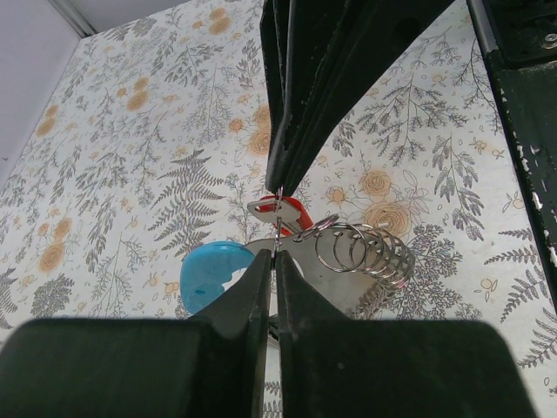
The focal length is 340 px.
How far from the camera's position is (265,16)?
0.478ft

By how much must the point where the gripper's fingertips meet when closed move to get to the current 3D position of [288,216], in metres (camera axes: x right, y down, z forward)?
(0.007, -0.017, 0.007)

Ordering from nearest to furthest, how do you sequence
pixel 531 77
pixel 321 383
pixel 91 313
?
pixel 321 383, pixel 531 77, pixel 91 313

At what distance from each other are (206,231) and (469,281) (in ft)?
0.818

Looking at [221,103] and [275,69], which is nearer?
[275,69]

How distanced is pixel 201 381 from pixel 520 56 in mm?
407

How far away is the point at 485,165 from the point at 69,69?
75.1 cm

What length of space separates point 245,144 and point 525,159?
0.911 ft

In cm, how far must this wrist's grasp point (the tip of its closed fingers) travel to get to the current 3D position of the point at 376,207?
18.5

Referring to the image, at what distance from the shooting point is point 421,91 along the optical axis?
13.82 inches

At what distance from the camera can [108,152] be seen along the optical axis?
0.491 meters

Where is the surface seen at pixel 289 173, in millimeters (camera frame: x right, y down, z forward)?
(4, -16, 139)

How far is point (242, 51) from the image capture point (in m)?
0.493

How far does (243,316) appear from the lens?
0.078 metres

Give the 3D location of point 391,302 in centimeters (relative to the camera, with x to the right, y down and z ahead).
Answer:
(8.7, 7.0, 26.7)

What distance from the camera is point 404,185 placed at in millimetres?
309

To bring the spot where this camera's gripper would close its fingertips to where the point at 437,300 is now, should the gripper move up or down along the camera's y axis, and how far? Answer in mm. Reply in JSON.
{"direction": "down", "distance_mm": 47}

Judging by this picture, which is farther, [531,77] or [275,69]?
[531,77]

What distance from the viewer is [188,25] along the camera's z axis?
584 mm

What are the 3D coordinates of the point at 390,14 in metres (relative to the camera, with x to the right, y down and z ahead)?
(0.030, -0.055, 0.092)

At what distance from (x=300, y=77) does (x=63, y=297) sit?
40.8 cm

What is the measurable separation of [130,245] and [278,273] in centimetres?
32.7

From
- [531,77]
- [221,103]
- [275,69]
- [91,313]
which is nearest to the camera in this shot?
[275,69]

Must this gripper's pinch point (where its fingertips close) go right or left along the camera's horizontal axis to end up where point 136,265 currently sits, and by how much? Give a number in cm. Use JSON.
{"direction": "left", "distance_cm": 15.7}

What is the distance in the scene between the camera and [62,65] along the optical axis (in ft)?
2.304

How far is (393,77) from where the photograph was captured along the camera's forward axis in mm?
373
